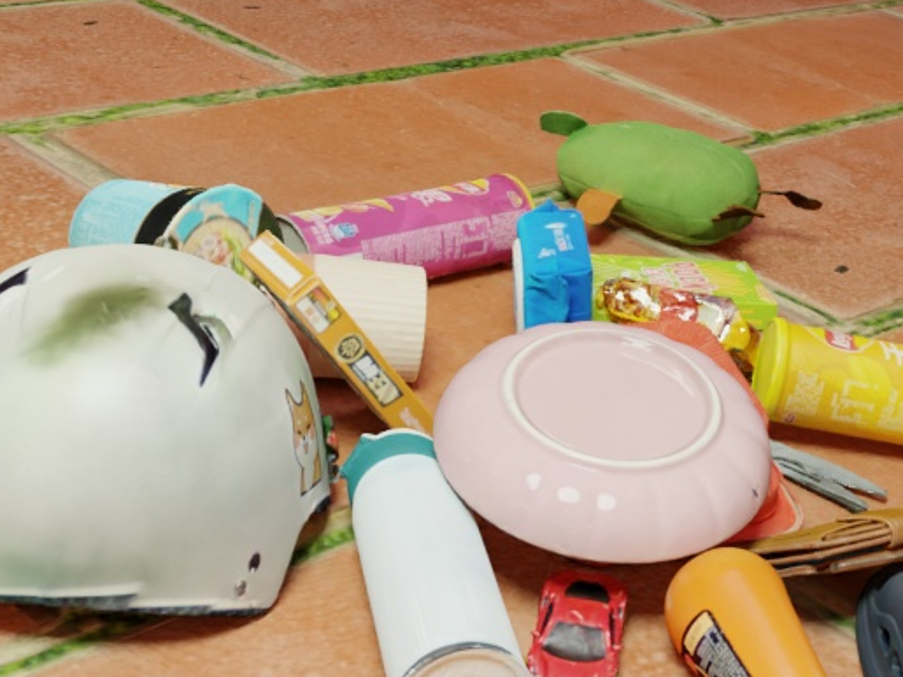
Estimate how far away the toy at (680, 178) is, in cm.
139.5
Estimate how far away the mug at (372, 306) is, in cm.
108.3
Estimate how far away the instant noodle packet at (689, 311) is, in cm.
114.2
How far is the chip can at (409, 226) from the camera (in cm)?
121.7
